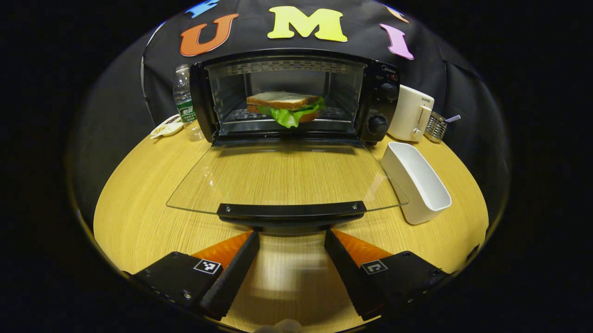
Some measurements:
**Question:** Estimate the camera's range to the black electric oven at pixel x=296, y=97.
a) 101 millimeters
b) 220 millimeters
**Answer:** b

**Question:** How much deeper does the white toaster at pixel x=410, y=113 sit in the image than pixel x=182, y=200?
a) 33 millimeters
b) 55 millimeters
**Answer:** b

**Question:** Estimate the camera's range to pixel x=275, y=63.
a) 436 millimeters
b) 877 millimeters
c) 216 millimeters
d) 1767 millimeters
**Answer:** c

